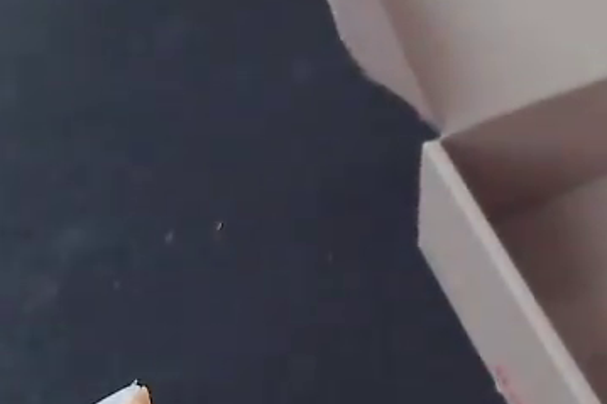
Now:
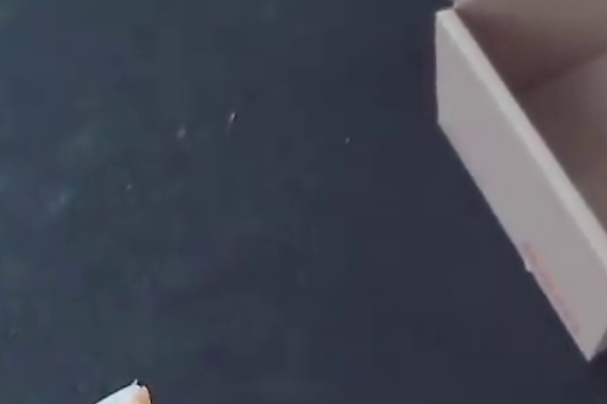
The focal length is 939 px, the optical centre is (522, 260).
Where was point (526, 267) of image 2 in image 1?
[497, 389]
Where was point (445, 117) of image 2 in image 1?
[425, 242]
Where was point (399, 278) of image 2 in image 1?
[375, 394]
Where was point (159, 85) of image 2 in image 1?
[150, 188]
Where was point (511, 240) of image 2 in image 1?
[484, 364]
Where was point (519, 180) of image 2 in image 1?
[495, 308]
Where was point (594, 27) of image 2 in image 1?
[573, 160]
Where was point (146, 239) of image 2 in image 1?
[132, 338]
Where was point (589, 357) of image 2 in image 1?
out of view
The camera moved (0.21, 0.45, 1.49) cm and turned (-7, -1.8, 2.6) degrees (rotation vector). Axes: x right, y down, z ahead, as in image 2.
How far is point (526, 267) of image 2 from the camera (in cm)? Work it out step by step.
Same point in image 1: (497, 389)
Lens distortion: small
Without the rotation = (497, 389) rotated by (7, 1.8, -2.6) degrees = (530, 274)
Shift in y = 274 − 267 = 7 px, too small to triangulate
Depth by eye ≈ 40.0 cm
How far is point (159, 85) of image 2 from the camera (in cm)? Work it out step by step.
Same point in image 1: (150, 188)
Lens distortion: too large to triangulate
Depth by eye ≈ 41.8 cm
